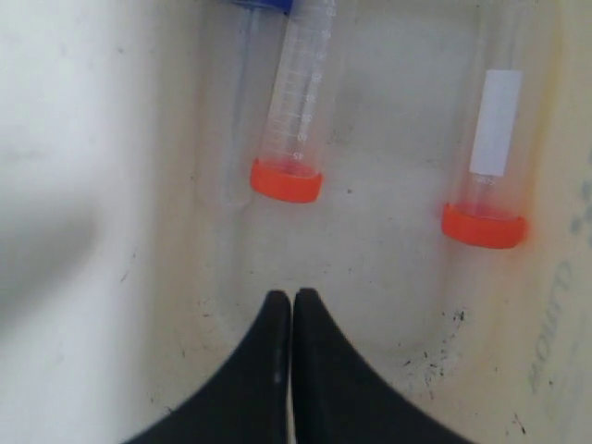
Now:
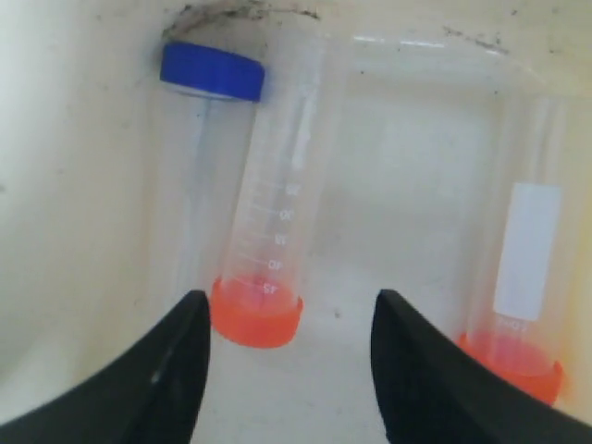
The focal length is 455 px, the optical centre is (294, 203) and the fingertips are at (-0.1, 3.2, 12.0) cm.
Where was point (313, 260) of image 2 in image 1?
[331, 144]
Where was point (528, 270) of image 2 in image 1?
[497, 137]
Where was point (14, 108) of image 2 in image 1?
out of view
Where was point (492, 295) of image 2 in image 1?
[469, 160]
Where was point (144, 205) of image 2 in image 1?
[200, 96]
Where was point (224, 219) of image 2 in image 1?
[261, 109]
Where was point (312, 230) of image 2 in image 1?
[331, 120]
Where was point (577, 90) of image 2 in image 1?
out of view
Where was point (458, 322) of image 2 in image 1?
[445, 189]
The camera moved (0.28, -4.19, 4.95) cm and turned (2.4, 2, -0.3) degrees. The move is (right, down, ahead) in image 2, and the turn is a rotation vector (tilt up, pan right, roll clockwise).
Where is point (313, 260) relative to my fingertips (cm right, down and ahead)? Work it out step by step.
In image 1: (331, 144)
Lens distortion: small
Without the rotation = (331, 144) rotated by (-2.4, -2, 0.3) degrees = (315, 164)
Shift in y = 164 - 260 = -96 px
Pixels from centre = 164 - 203 = -39 px
Depth = (focal length · move down - pixels from centre · move ahead) / shift = (455 · (-4.19) - (-39) · 4.95) / (-96) = (-1906.45 - (-193.05)) / (-96) = -1713.4 / (-96) = 17.8 cm
Right of the camera = (x - centre x) · depth / focal length = (313 - 294) · 17.8 / 455 = 0.7 cm
Down from the camera = (y - centre y) · depth / focal length = (260 - 203) · 17.8 / 455 = 2.2 cm
Offset = (right, down, depth) - fingertips = (0.7, 2.2, 17.8) - (-0.1, 3.2, 12.0) = (0.8, -1.0, 5.8) cm
Is that point where the fingertips would close? no
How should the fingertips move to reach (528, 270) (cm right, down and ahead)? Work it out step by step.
In image 1: (497, 137)
Lens distortion: small
Without the rotation = (497, 137) rotated by (-2.4, -2, 0.3) degrees = (478, 158)
Shift in y = 158 - 270 = -112 px
Pixels from centre = 158 - 203 = -45 px
Depth = (focal length · move down - pixels from centre · move ahead) / shift = (455 · (-4.19) - (-45) · 4.95) / (-112) = (-1906.45 - (-222.75)) / (-112) = -1683.7 / (-112) = 15.0 cm
Right of the camera = (x - centre x) · depth / focal length = (528 - 294) · 15.0 / 455 = 7.7 cm
Down from the camera = (y - centre y) · depth / focal length = (270 - 203) · 15.0 / 455 = 2.2 cm
Offset = (right, down, depth) - fingertips = (7.7, 2.2, 15.0) - (-0.1, 3.2, 12.0) = (7.8, -1.0, 3.0) cm
Is that point where the fingertips would close? no
